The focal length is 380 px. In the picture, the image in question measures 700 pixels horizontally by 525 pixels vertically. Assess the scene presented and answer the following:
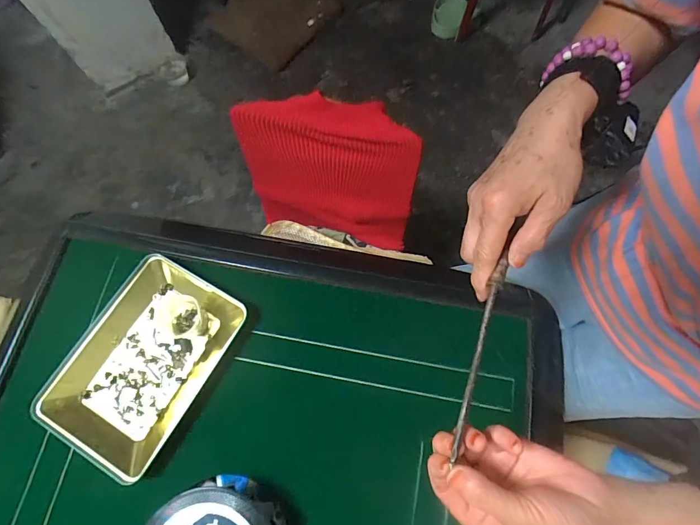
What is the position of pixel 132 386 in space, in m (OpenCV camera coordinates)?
(-0.350, 0.198, 0.617)

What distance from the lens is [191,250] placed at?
0.686 metres

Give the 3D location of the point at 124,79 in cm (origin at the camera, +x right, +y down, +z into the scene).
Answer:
(-98.1, -79.8, 166.2)

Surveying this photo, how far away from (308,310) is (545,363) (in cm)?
41.5

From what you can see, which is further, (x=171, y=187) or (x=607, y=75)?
(x=171, y=187)

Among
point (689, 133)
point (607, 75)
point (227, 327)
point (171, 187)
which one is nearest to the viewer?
point (689, 133)

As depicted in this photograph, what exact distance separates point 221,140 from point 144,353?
4.108 ft

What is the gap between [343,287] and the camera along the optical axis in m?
0.660

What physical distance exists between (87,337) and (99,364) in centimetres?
4.8

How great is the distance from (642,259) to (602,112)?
0.569 ft

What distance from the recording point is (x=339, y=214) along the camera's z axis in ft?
3.029

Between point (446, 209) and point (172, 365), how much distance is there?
1318mm

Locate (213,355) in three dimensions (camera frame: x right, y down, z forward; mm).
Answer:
(-227, 155, 637)

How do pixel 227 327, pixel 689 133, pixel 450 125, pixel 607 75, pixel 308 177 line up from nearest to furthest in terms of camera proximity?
pixel 689 133, pixel 607 75, pixel 227 327, pixel 308 177, pixel 450 125

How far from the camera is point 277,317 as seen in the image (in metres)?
0.652

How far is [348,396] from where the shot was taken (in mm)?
654

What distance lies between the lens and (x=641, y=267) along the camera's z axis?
1.329ft

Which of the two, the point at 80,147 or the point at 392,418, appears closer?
the point at 392,418

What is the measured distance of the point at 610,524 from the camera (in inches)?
10.26

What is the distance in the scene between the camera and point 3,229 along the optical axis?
149.5 cm

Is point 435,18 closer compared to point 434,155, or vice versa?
point 434,155

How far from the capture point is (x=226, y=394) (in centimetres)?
63.6

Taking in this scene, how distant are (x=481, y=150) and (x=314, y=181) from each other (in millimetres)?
1146
